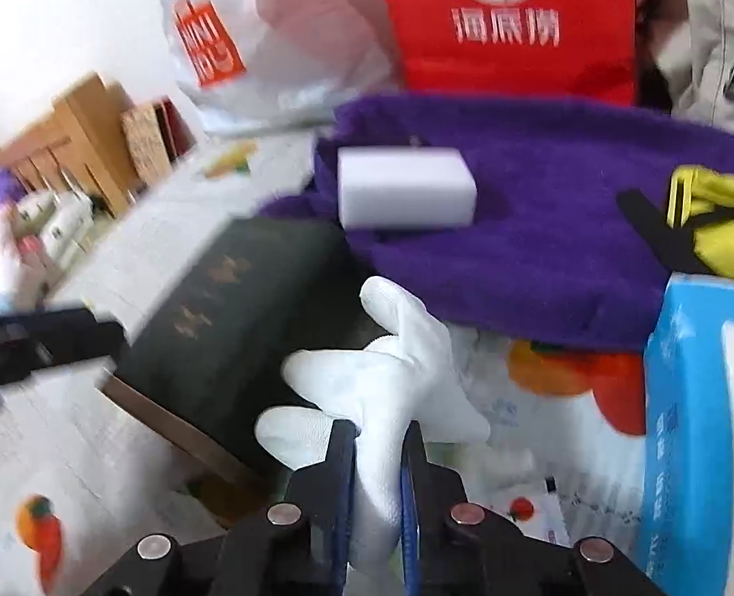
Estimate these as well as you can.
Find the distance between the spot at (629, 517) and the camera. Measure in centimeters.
13.1

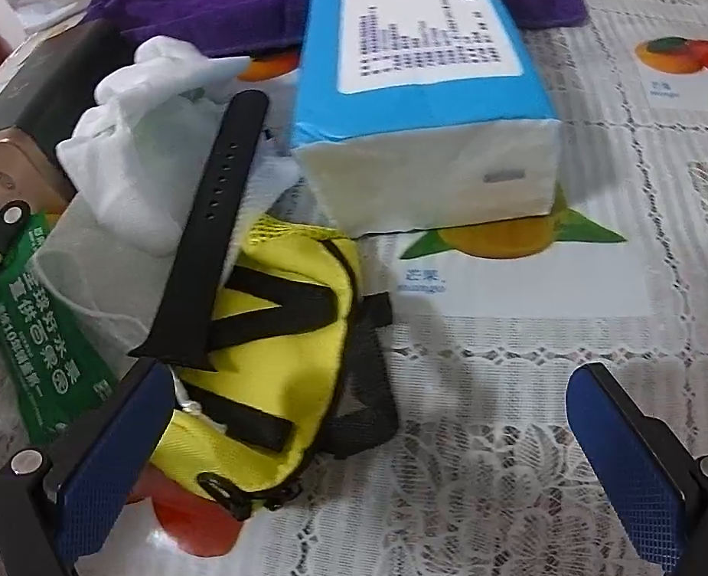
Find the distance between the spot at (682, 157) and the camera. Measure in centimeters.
17.4

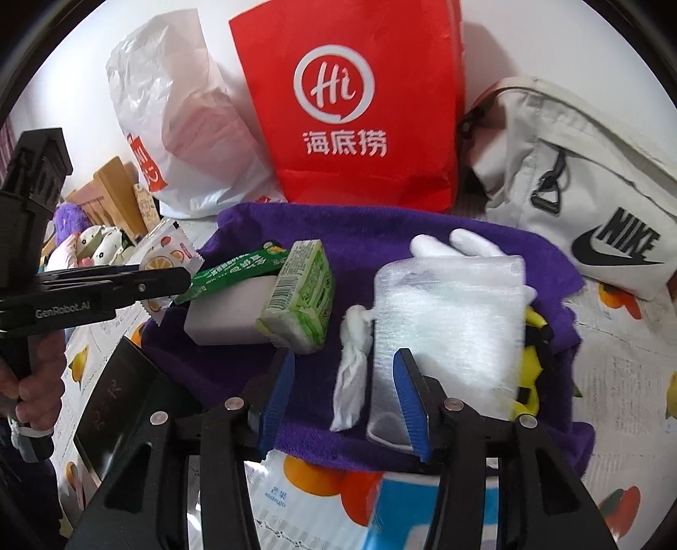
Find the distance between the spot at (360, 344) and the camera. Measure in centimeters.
17.0

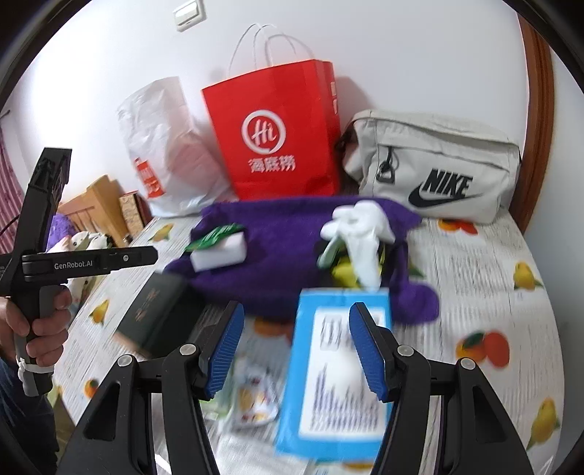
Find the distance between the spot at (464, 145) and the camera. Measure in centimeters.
27.0

